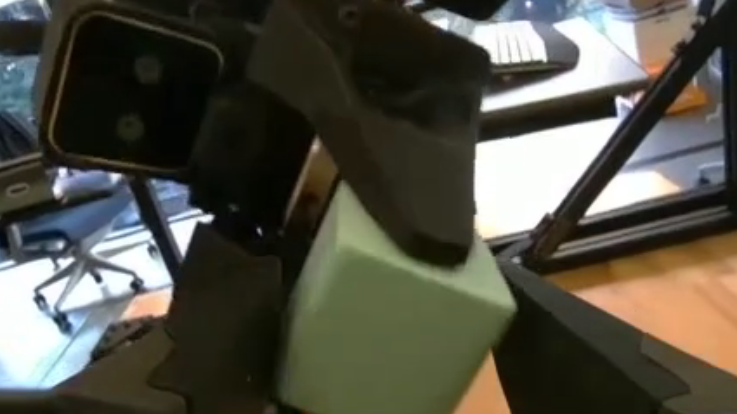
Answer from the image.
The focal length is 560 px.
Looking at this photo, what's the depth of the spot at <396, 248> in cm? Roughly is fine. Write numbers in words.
Nine centimetres.
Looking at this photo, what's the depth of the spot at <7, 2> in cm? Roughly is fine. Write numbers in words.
Three hundred four centimetres.
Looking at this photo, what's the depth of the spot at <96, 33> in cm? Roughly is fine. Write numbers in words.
Fourteen centimetres.
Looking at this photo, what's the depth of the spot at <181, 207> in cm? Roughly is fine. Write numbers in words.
Two hundred ninety-five centimetres.
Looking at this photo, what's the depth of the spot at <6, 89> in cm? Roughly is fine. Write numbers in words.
Three hundred twenty-three centimetres.
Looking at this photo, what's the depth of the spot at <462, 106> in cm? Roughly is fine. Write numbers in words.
Twelve centimetres.
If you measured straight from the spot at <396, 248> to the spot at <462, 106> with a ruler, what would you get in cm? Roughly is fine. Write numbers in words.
Five centimetres.
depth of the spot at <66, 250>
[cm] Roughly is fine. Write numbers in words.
Two hundred sixty-nine centimetres.
